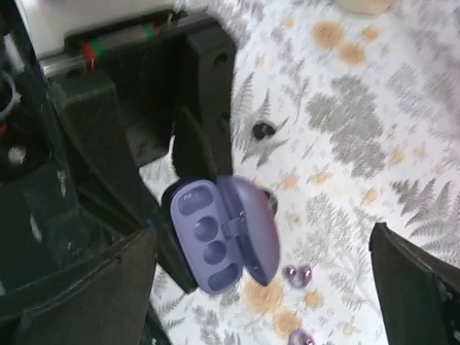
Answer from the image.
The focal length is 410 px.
the case @ (222, 221) left-right relation to gripper	left
range to the case @ (222, 221)	20.7 cm
